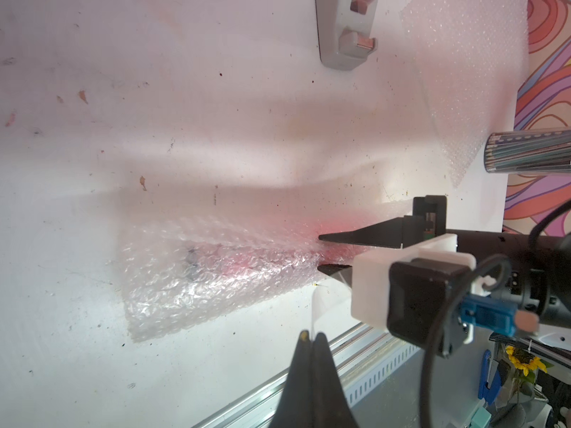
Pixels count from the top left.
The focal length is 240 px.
- How far does point [397, 374] lie from the point of view of this shot in cm? Reply in plain English.
- It's about 42.7 centimetres away.
- which one closer to camera, point [222, 211] or point [361, 128]? Reply in plain English.
- It looks like point [222, 211] is nearer.
- Give the depth of point [309, 133] relative to the camera. (Unit: cm) Reply in plain English.
- The camera is 26.3 centimetres from point [309, 133].
- Can you tell how far point [493, 209] is from the camera in cm? Reply in plain English.
- 53.6 centimetres from the camera.
- If I drew a straight line from point [493, 209] to point [222, 211], how long would it be in cm? Reply in plain English.
- roughly 64.0 centimetres
- What's the distance to point [207, 157] from the camera position in cm? Reply in plain English.
- It's about 21.8 centimetres away.
- Between point [207, 157] and point [361, 128], how far is it in cm? Reply in plain English.
- Somewhere around 19.2 centimetres.
- Can you measure point [309, 133] to point [397, 374] in cm? Reply in plain English.
- About 43.6 centimetres.
